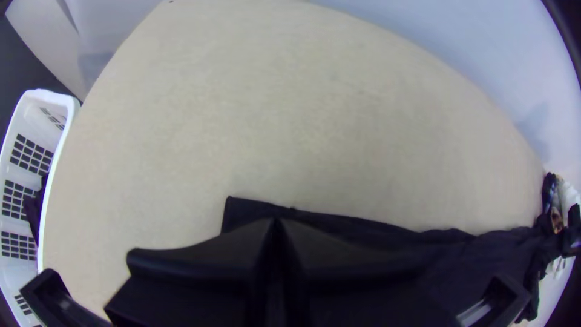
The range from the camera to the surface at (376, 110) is 17.6 centimeters.
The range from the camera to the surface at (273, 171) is 15.6 centimeters.
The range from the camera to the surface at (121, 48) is 19.1 centimeters.
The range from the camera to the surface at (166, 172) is 15.1 centimeters.
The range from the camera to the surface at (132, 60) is 18.3 centimeters.
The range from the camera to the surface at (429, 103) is 18.6 centimeters.
